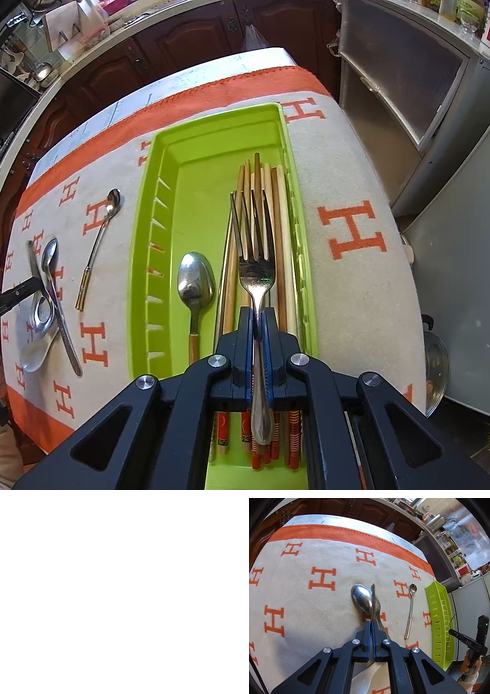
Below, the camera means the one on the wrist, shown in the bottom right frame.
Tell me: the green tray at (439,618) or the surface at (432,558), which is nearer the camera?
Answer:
The green tray at (439,618)
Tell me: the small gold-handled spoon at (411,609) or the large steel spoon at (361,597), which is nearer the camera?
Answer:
The large steel spoon
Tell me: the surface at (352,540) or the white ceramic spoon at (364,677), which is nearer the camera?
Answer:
The white ceramic spoon at (364,677)
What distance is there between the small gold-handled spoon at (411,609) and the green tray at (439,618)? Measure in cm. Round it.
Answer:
11cm
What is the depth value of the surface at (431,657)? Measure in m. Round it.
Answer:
0.19m
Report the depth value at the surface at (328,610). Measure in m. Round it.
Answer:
0.13m
